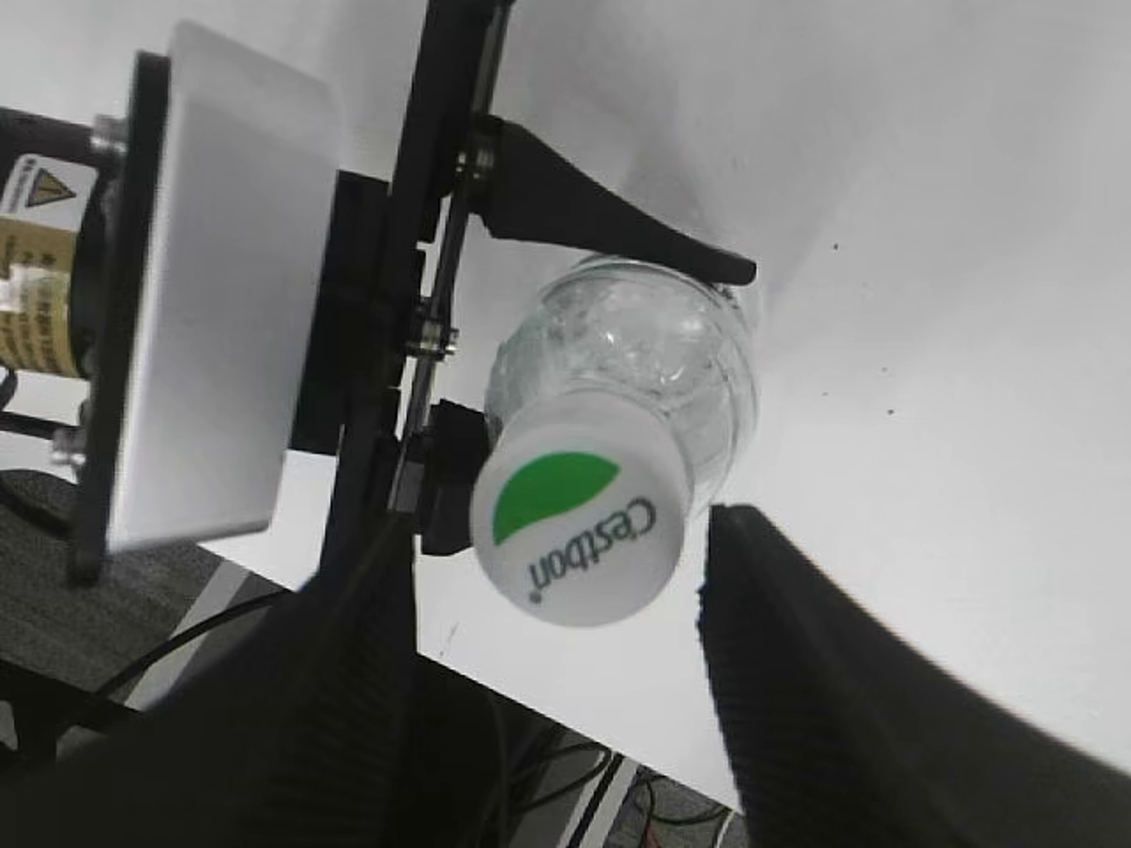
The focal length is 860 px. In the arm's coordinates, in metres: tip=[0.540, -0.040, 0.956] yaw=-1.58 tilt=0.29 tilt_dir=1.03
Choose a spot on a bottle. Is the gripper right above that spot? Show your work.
Bottle: pixel (622, 405)
Going straight down, the gripper lands at: (562, 570)
Gap right in the image ~ 0.006 m
Gap up in the image ~ 0.021 m
Image right, in the arm's axes = (cos(yaw), sin(yaw)) = (cos(-1.58), sin(-1.58)) = (-0.009, -1.000)
Image up, in the arm's axes = (-sin(yaw), cos(yaw)) = (1.000, -0.009)
Move = gap right * image right + gap up * image up = 0.006 * (-0.009, -1.000) + 0.021 * (1.000, -0.009) = (0.021, -0.006) m
Goal = tip + move = (0.540, -0.040) + (0.021, -0.006) = (0.561, -0.046) m
Distance to move = sqrt(0.021**2 + (-0.006)**2) = 0.022 m
Lined up (within 0.02 m)? 0.022 >= 0.02, so no
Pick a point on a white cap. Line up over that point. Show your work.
White cap: pixel (584, 490)
Going straight down, the gripper lands at: (562, 570)
Gap right in the image ~ 0.003 m
Gap up in the image ~ 0.012 m
Image right, in the arm's axes = (cos(yaw), sin(yaw)) = (cos(-1.58), sin(-1.58)) = (-0.009, -1.000)
Image up, in the arm's axes = (-sin(yaw), cos(yaw)) = (1.000, -0.009)
Move = gap right * image right + gap up * image up = 0.003 * (-0.009, -1.000) + 0.012 * (1.000, -0.009) = (0.012, -0.003) m
Goal = tip + move = (0.540, -0.040) + (0.012, -0.003) = (0.552, -0.043) m
Distance to move = sqrt(0.012**2 + (-0.003)**2) = 0.012 m
Lined up to begin with (within 0.02 m)? 0.012 < 0.02, so yes
